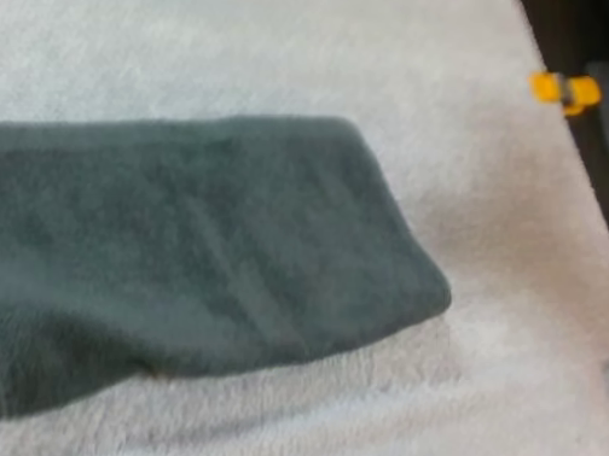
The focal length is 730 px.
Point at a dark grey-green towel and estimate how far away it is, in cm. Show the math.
Position in the image: (103, 253)
Endpoints: (153, 122), (201, 375)
Span in pixels = √((201 − 153)² + (375 − 122)²) = 258 px
Real span ≈ 12.7 cm
Distance from the camera = focal length × real span ÷ span in pixels = 730 × 12.7 ÷ 258 = 35.9 cm
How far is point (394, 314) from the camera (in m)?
0.41
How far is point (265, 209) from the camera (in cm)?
38.0
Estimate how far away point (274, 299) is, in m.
0.37
